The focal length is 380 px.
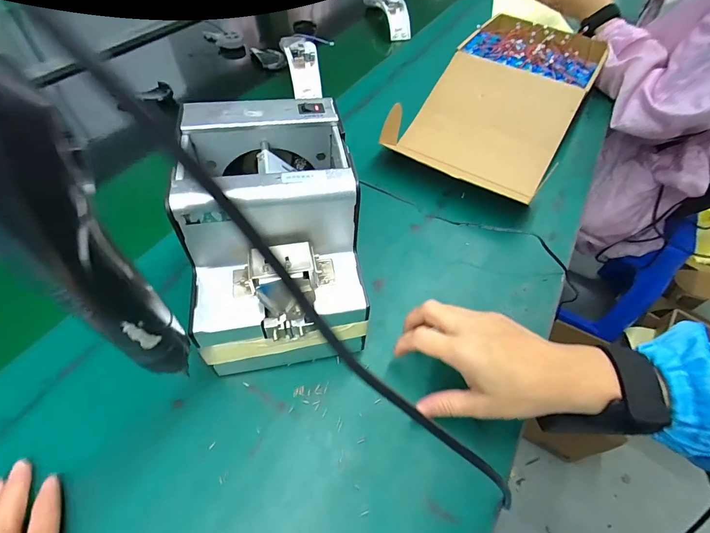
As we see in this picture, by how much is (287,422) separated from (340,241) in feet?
0.494

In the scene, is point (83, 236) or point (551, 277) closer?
point (83, 236)

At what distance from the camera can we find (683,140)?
1.986 ft

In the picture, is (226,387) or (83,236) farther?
(226,387)

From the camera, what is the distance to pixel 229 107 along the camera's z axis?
0.994 feet

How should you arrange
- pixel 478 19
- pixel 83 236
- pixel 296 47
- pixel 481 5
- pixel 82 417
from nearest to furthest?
pixel 83 236, pixel 82 417, pixel 296 47, pixel 478 19, pixel 481 5

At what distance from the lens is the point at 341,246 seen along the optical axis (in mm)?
318

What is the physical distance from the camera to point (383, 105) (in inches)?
21.80

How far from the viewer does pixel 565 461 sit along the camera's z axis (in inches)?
35.57

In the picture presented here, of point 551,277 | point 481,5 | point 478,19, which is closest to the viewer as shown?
point 551,277

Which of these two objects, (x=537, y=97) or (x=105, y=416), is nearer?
(x=105, y=416)

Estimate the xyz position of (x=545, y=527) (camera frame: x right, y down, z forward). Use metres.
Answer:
(0.449, 0.613, 0.887)

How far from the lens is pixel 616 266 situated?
36.50 inches

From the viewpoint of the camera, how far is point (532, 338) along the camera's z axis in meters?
0.277

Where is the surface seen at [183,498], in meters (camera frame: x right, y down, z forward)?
(-0.120, 0.161, 0.270)

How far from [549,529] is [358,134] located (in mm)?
989

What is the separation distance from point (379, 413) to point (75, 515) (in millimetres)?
218

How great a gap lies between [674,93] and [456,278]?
0.439 metres

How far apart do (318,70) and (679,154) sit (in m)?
0.626

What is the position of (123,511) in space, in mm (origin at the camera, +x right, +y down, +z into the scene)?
(-157, 166, 264)

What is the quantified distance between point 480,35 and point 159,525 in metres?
0.704

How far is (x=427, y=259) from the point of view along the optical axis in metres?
0.409

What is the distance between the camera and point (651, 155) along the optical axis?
0.661 meters
